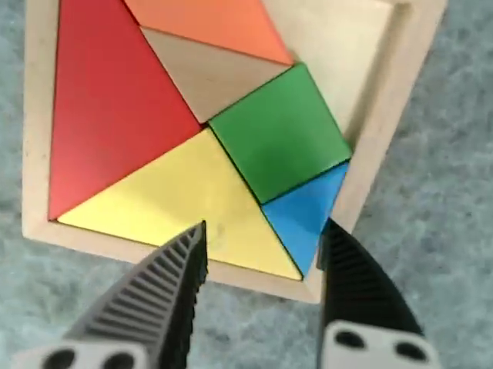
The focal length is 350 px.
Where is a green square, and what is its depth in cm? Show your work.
Location: (281, 136)
Opposite edges: (234, 161), (328, 108)
Apparent size = √((328 − 234)² + (161 − 108)²) = 108 px
Physical size ≈ 3.3 cm
Distance = focal length × physical size ÷ apparent size = 350 × 3.3 ÷ 108 = 10.7 cm
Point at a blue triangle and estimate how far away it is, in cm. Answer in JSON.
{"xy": [296, 214], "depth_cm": 11.7}
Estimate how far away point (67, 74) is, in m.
0.102
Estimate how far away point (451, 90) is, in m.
0.112
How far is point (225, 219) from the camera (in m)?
0.120
